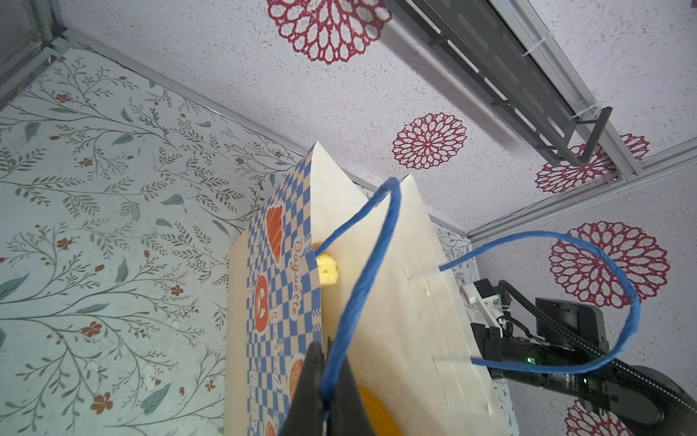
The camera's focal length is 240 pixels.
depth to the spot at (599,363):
11.7 inches
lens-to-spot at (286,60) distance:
17.7 inches
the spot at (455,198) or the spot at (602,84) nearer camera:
the spot at (602,84)
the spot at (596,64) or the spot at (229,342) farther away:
the spot at (596,64)
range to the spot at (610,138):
19.8 inches
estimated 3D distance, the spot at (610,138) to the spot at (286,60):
26.5 inches
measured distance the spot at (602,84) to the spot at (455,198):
14.6 inches
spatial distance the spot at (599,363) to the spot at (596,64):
17.5 inches
